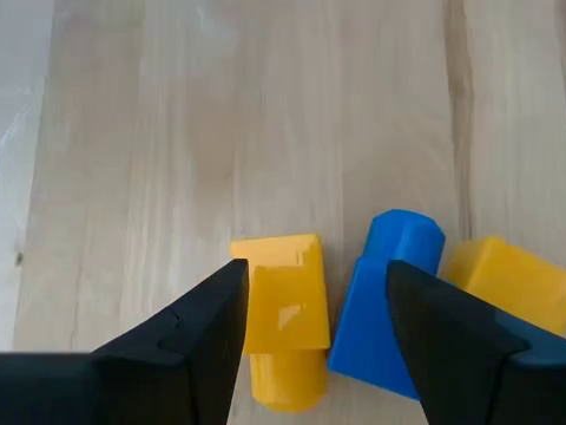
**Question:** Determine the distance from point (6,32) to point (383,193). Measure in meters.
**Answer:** 0.199 m

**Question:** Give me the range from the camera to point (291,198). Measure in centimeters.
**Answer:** Looks like 16.0 cm.

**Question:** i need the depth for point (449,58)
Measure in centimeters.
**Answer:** 16.6 cm.

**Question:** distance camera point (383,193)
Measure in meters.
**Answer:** I'd estimate 0.158 m.

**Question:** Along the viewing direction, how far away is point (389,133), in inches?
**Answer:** The depth is 6.4 in.

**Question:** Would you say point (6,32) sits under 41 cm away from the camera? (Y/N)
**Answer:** Y

